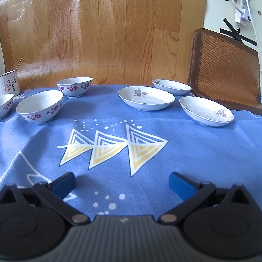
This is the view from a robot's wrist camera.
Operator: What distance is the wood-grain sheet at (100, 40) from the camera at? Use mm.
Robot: 418mm
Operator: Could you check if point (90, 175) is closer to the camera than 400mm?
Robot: Yes
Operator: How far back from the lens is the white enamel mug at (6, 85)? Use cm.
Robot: 32.4cm
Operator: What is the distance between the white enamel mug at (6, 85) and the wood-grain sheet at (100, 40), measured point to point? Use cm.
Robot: 32.9cm
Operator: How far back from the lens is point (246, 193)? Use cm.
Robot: 6.8cm
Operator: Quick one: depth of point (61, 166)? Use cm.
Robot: 15.5cm
